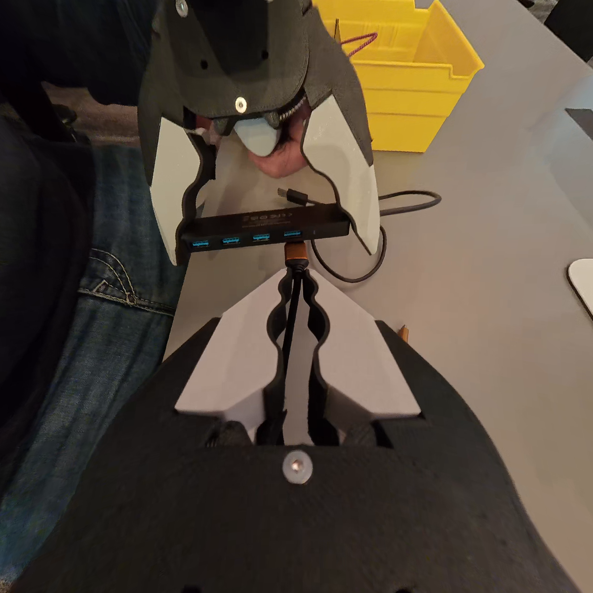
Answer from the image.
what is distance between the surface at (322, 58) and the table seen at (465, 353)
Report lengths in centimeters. 24.3 cm
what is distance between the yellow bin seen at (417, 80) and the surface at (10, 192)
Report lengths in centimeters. 39.1 cm
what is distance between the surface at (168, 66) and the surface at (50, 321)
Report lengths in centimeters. 21.2 cm
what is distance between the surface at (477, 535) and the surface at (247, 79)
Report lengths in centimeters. 17.8 cm
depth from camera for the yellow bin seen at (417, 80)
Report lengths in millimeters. 278 mm
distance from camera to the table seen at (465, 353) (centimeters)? 22.6 cm
